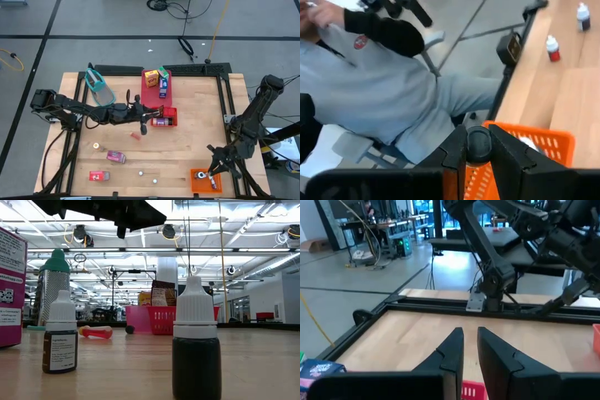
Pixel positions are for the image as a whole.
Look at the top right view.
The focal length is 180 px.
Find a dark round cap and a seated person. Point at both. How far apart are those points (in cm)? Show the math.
Dark round cap: pixel (478, 143), depth ≈ 9.3 cm
Seated person: pixel (374, 72), depth ≈ 61.8 cm
Difference across the image ≈ 32.4 cm
Depth difference = 61.8 − 9.3 = 52.5 cm
Total distance = √(difference across the image² + depth difference²) = √(32.4² + 52.5²) = 61.7 cm
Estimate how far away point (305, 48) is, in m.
0.55
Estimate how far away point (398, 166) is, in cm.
97.6
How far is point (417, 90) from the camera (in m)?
0.74
